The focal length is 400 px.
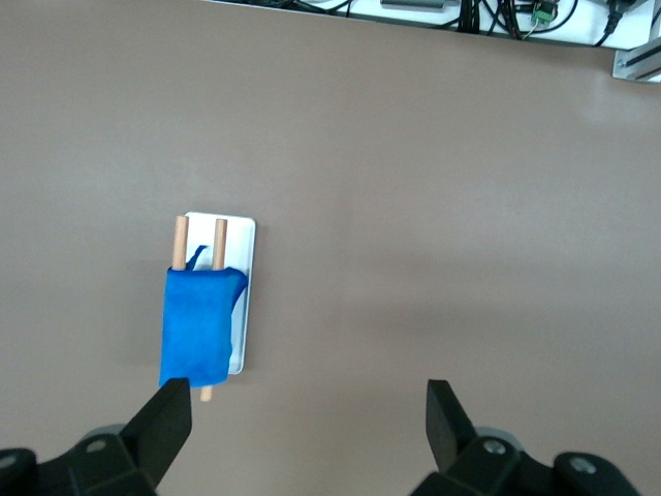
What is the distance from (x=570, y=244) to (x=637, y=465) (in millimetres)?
403

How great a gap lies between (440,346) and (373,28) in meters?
0.502

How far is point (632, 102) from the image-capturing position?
632 millimetres

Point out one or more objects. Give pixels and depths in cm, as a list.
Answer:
- rack [244,248]: 60.4 cm
- towel [197,326]: 49.4 cm

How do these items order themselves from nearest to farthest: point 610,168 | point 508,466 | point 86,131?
point 508,466 < point 86,131 < point 610,168

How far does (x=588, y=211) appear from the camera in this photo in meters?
0.640

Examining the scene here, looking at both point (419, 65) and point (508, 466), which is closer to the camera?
point (508, 466)

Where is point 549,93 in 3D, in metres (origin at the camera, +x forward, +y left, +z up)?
(0.622, -0.339, 0.249)

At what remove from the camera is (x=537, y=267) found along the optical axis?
2.106 feet

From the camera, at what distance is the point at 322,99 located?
0.600 metres

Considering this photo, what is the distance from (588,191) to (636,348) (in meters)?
0.278

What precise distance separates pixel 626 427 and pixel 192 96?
0.884 m

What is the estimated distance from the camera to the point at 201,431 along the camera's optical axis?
24.71 inches

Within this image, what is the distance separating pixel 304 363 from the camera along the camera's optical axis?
63.0cm

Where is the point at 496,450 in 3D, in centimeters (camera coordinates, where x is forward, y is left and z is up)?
(10.3, -4.2, -5.1)

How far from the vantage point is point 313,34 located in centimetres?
59.3

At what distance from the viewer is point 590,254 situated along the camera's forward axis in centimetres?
64.6
